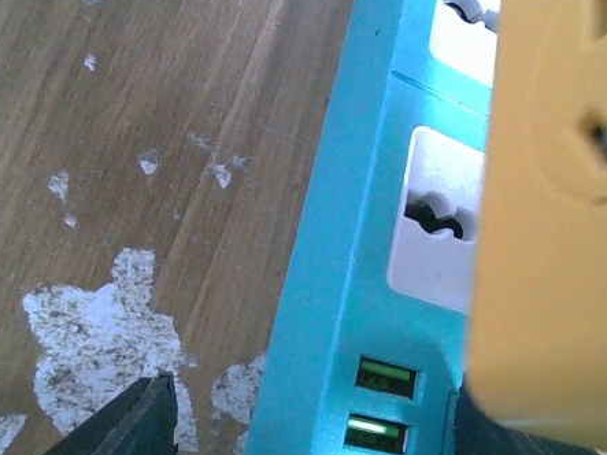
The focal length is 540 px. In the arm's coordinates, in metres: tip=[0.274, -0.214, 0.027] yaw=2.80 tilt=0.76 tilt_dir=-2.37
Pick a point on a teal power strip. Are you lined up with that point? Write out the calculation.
Teal power strip: at (339, 295)
Going straight down, the gripper lands at: (311, 409)
Gap right in the image ≈ 0.002 m
Gap up in the image ≈ 0.020 m
Image right, in the arm's axes = (cos(yaw), sin(yaw)) = (cos(2.80), sin(2.80)) = (-0.942, 0.335)
Image up, in the arm's axes = (-sin(yaw), cos(yaw)) = (-0.335, -0.942)
Move = gap right * image right + gap up * image up = 0.002 * (-0.942, 0.335) + 0.020 * (-0.335, -0.942) = (-0.009, -0.018) m
New position = tip + move = (0.274, -0.214) + (-0.009, -0.018) = (0.265, -0.232) m
Length of the move = sqrt((-0.009)^2 + (-0.018)^2) = 0.02012 m
Lined up (within 0.02 m)? 0.02012 >= 0.02, so no
